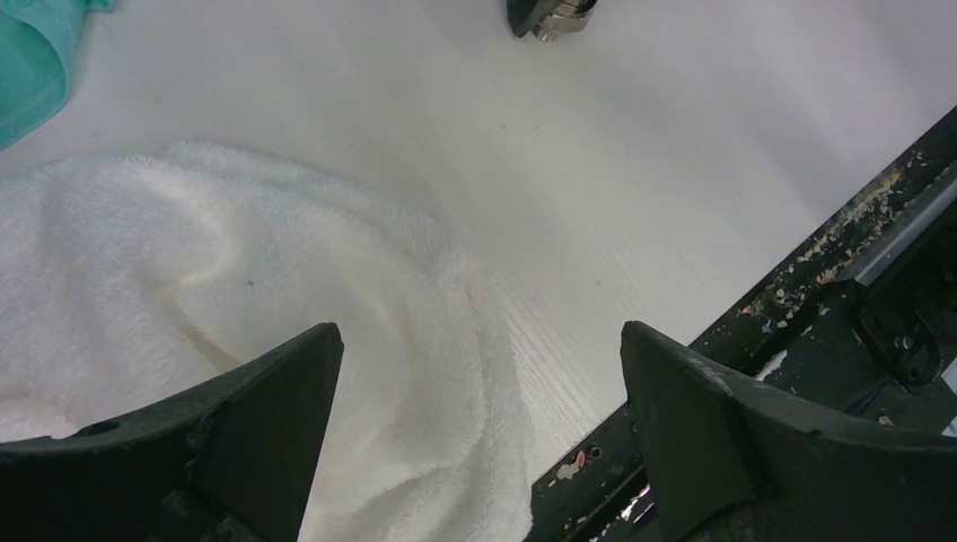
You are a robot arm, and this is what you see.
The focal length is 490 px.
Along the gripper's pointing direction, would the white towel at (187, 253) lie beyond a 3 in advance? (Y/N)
N

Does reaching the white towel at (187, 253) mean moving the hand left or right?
left

